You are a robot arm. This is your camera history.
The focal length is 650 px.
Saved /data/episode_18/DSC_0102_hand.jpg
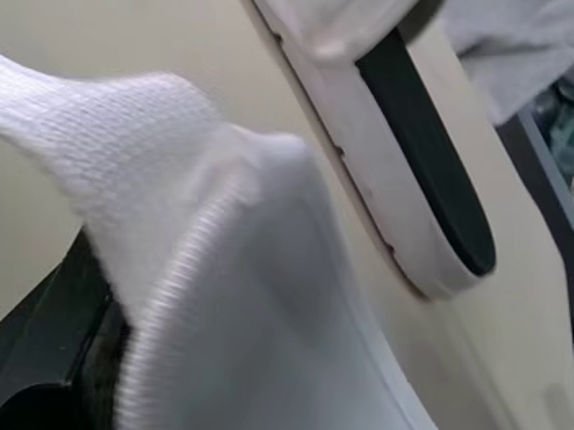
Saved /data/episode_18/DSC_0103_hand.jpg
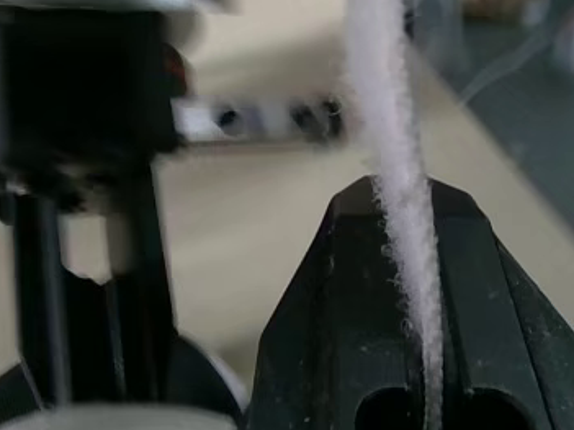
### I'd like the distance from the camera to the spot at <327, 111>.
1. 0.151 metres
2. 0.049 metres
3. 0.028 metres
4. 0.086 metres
1. 0.151 metres

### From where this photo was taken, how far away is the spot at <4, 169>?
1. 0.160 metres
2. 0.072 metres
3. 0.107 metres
3. 0.107 metres

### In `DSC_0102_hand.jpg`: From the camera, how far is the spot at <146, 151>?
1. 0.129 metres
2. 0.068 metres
2. 0.068 metres

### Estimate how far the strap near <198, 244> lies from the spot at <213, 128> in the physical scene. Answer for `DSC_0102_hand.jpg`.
0.018 metres

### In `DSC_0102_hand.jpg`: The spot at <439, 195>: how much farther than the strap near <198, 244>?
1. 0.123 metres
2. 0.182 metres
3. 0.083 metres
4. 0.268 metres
2. 0.182 metres

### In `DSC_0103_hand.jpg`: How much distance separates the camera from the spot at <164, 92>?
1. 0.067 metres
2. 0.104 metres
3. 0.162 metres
2. 0.104 metres

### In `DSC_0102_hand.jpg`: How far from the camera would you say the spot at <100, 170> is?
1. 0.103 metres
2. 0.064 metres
2. 0.064 metres

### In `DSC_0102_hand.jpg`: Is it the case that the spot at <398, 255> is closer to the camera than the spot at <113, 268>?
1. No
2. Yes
1. No

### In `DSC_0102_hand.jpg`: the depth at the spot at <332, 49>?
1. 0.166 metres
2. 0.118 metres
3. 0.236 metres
3. 0.236 metres

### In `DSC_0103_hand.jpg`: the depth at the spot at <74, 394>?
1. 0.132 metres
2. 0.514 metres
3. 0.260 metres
1. 0.132 metres

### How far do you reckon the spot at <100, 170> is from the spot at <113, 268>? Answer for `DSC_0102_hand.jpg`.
0.010 metres

